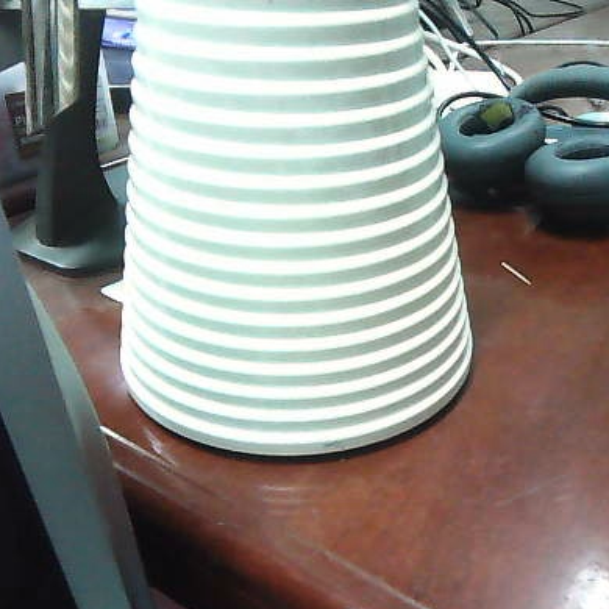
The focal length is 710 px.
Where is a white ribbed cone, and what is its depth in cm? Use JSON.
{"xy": [295, 235], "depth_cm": 28.0}
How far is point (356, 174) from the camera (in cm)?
27.8
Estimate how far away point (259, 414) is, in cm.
30.3
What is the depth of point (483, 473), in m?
0.311
